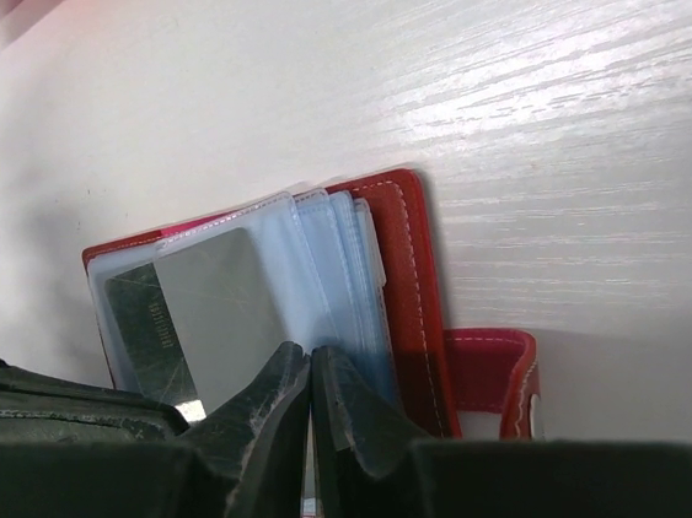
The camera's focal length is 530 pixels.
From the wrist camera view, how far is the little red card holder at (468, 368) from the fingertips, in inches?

1.7 inches.

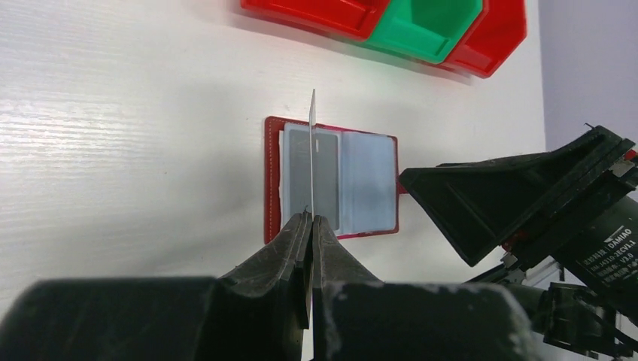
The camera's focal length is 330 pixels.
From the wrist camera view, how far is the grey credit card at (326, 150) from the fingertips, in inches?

5.8 inches.

